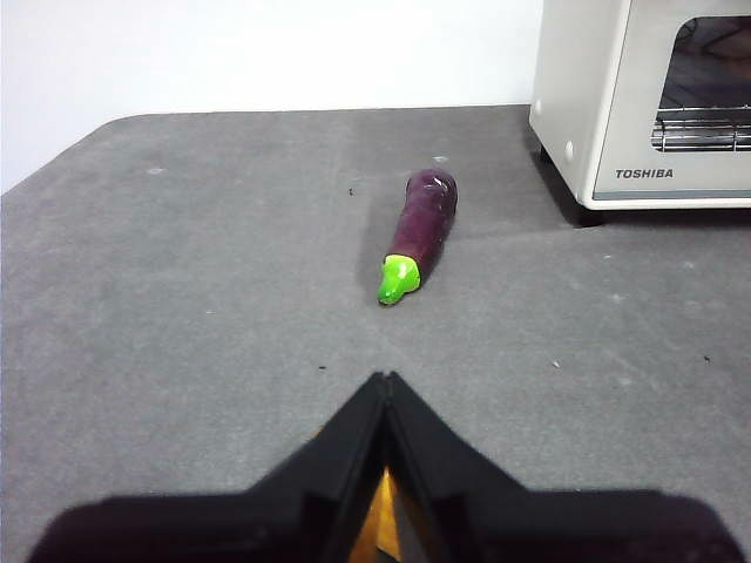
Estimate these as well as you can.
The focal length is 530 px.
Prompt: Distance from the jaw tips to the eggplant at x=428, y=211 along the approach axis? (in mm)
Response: 290

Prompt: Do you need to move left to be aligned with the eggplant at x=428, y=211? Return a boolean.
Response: False

